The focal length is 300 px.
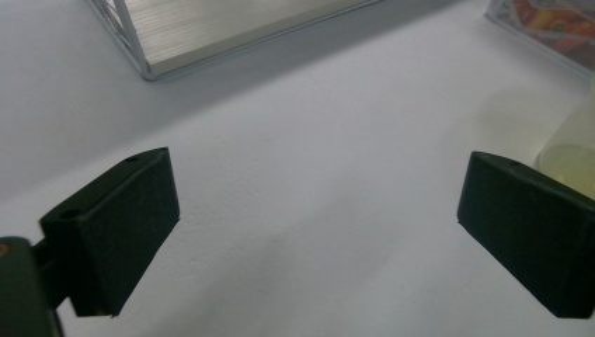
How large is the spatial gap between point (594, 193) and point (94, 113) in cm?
31.1

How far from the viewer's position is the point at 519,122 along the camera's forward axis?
8.68 inches

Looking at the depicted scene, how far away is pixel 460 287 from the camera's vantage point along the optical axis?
14.7 centimetres

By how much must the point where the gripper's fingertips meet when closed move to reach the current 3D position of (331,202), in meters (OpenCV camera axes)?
(0.009, 0.012, 0.054)

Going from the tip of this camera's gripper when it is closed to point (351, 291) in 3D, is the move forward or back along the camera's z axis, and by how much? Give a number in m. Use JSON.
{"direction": "forward", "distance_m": 0.027}

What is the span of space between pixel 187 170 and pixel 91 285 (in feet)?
0.360

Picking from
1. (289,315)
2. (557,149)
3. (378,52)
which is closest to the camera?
(289,315)

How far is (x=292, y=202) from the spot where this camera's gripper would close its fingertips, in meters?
0.054

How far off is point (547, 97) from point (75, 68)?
0.353m

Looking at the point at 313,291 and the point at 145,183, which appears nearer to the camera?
the point at 145,183

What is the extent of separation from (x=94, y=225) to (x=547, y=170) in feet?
0.804

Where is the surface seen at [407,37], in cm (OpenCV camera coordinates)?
(9.9, -11.6, 26.9)

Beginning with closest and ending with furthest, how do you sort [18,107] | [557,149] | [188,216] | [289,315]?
[289,315] → [188,216] → [18,107] → [557,149]

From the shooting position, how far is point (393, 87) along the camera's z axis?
8.96 inches

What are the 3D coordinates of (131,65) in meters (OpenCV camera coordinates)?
(-0.115, -0.072, 0.211)

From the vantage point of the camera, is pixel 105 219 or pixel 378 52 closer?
pixel 105 219

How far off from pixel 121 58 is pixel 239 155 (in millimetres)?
121

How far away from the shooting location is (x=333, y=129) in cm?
19.7

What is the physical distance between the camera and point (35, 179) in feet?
0.509

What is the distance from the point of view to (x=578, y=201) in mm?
63

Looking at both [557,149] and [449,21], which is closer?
[557,149]

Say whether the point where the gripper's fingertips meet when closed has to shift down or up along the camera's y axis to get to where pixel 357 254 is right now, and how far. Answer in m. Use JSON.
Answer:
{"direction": "down", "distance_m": 0.036}

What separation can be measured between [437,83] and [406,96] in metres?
0.034

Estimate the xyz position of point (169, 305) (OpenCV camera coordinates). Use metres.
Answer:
(-0.054, 0.058, 0.128)

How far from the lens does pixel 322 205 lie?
0.164 metres

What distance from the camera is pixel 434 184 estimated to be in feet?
0.594

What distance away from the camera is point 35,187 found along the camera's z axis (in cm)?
15.2
